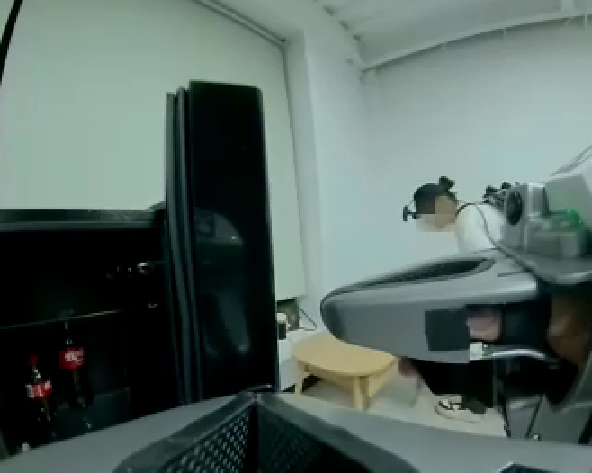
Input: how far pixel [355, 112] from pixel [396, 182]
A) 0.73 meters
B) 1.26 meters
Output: A
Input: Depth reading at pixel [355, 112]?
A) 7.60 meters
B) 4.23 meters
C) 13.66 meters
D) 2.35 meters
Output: D
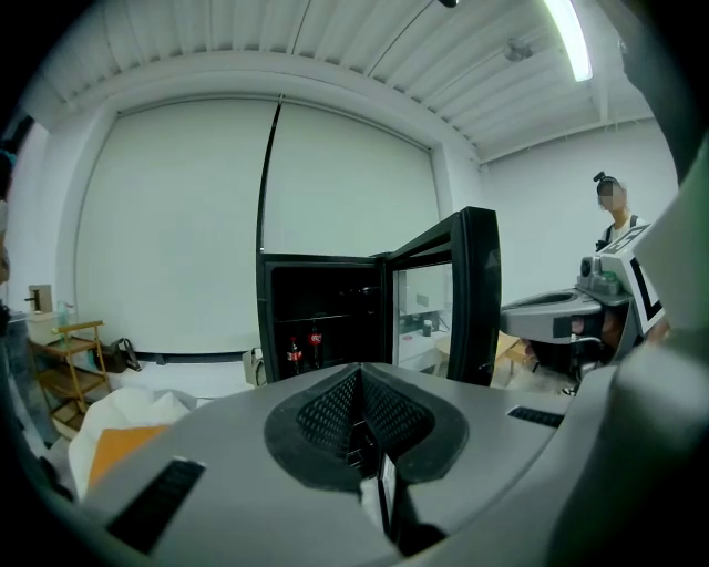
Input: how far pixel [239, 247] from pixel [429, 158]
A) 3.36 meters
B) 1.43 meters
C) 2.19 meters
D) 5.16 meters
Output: C
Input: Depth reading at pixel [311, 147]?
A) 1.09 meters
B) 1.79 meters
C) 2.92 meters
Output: A
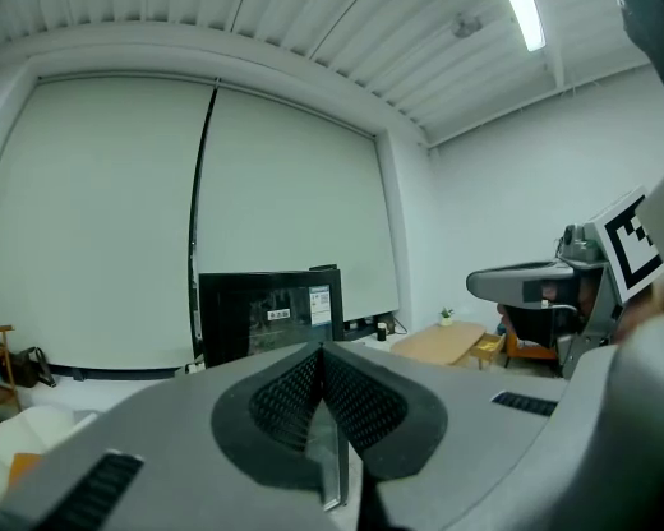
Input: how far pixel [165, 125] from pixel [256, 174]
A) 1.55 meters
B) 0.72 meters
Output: B
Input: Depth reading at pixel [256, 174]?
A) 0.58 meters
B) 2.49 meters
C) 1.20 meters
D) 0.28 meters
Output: C
